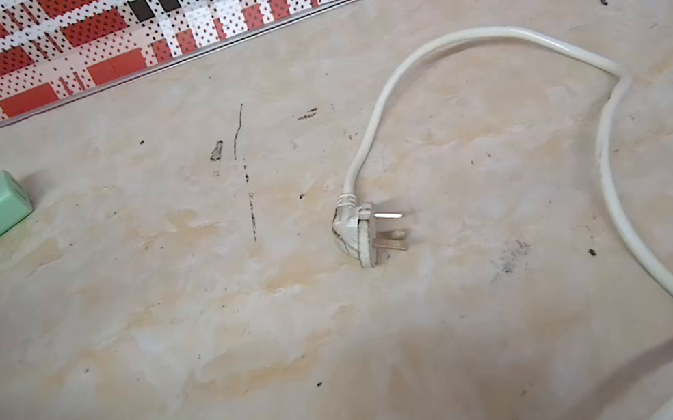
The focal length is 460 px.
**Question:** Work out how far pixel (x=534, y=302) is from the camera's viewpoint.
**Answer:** 213 mm.

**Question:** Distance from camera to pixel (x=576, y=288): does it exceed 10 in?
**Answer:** No.

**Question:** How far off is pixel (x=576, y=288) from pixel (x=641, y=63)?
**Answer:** 165 mm.

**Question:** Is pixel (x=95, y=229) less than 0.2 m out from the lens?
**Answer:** No.

